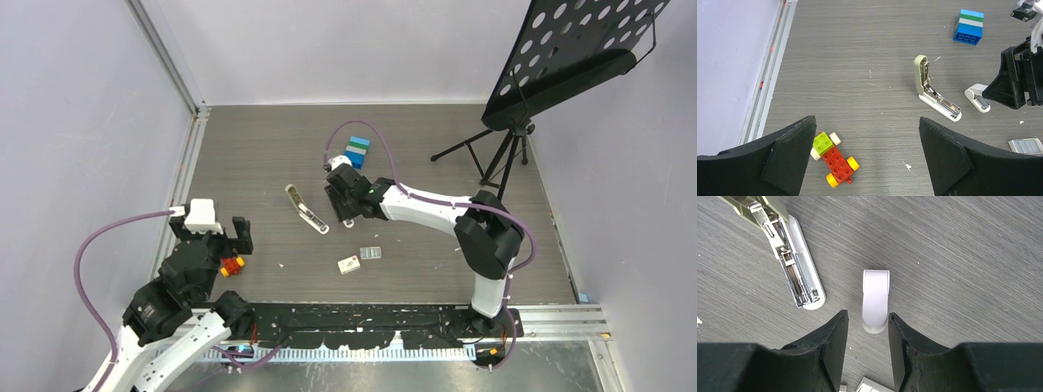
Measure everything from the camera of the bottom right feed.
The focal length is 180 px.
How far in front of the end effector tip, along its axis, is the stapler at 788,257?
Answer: 59 millimeters
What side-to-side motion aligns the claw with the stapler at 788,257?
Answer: 80 millimeters to the left
